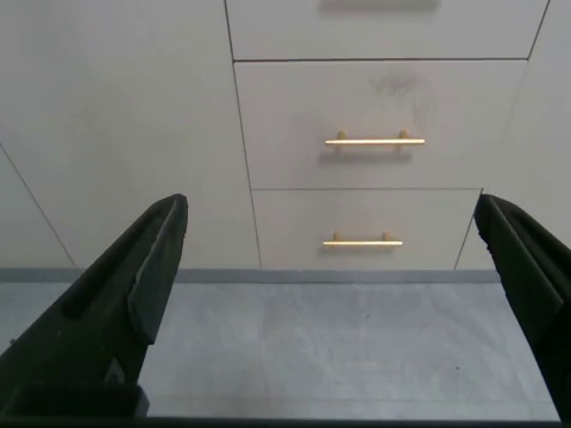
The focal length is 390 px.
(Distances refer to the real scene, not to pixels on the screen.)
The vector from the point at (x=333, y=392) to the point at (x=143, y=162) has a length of 0.534 meters.
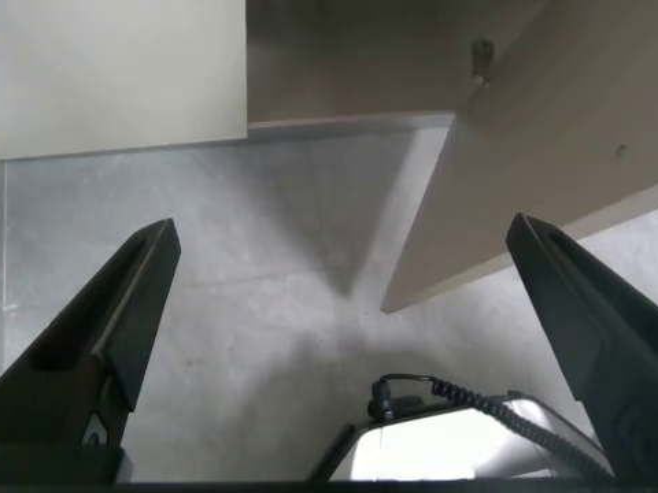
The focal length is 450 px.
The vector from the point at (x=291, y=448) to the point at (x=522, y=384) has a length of 0.438 meters.
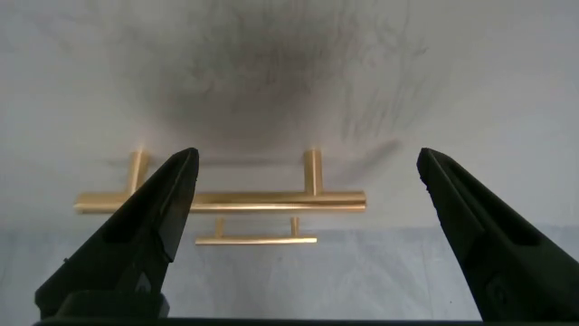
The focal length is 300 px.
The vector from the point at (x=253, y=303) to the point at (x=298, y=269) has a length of 0.099 meters.
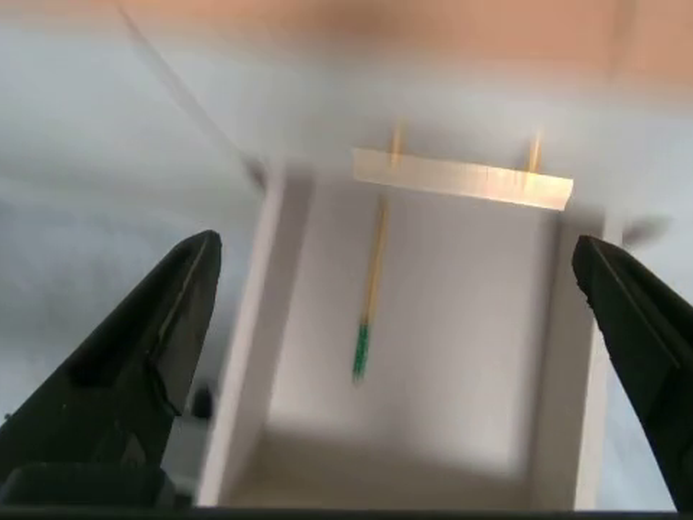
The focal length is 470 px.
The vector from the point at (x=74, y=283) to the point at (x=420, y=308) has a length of 0.807 meters.
